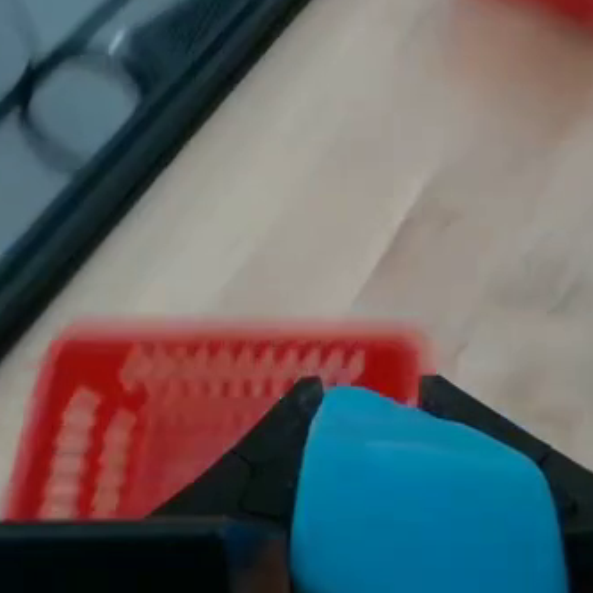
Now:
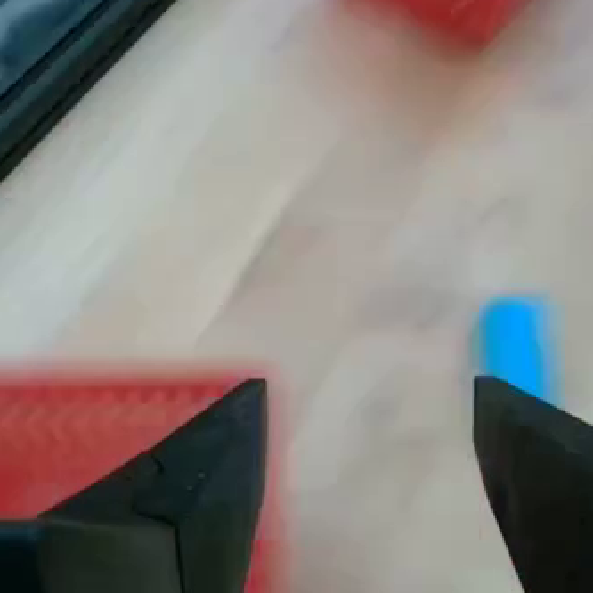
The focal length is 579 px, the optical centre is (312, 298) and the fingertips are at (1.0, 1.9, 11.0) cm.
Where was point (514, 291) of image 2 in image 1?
out of view
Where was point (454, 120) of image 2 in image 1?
[590, 105]
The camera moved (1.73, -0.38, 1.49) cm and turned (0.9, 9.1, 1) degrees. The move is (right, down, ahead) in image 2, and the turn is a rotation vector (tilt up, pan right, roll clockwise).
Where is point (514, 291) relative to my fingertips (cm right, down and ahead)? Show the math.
Match in image 1: out of view, so can't triangulate
Depth ≈ 23.0 cm
Right of the camera = (x − centre x) × depth / focal length = (514 − 312) × 23.0 / 579 = 8.0 cm
Down from the camera = (y − centre y) × depth / focal length = (291 − 298) × 23.0 / 579 = -0.3 cm
Offset = (right, down, depth) − fingertips = (8.0, -0.3, 23.0) − (1.0, 1.9, 11.0) = (7.0, -2.2, 12.0) cm
Is that point where the fingertips would close? no
